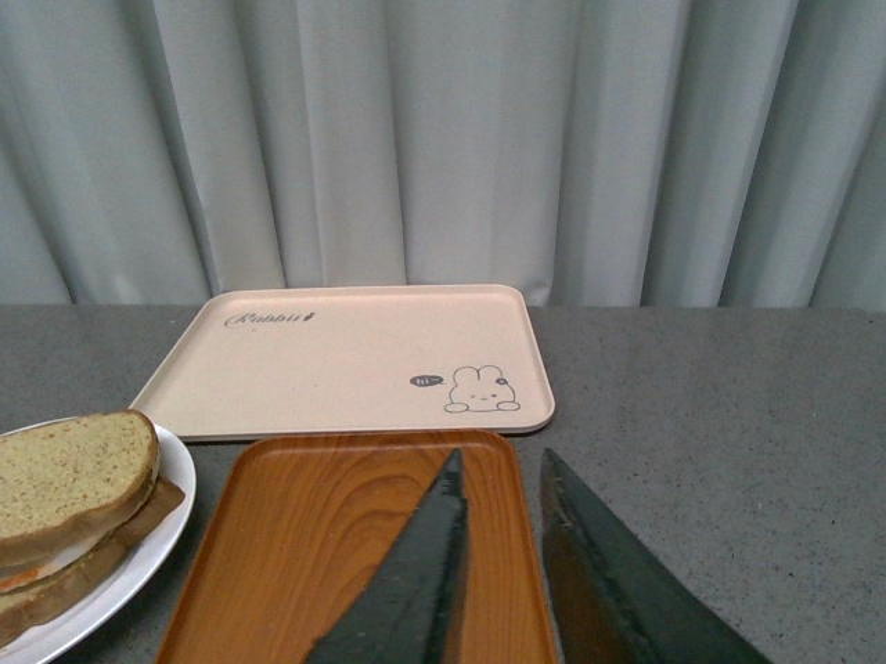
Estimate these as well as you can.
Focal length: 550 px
What distance is the plate at pixel (65,635) from the camera at? In cm, please. Format: JSON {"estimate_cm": 28.1}
what in-plane offset gets the end effector aligned with the plate at pixel (65,635) in the wrist cam view
In cm, please. Format: JSON Positive means right and up. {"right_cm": -20.3, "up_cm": -20.3}
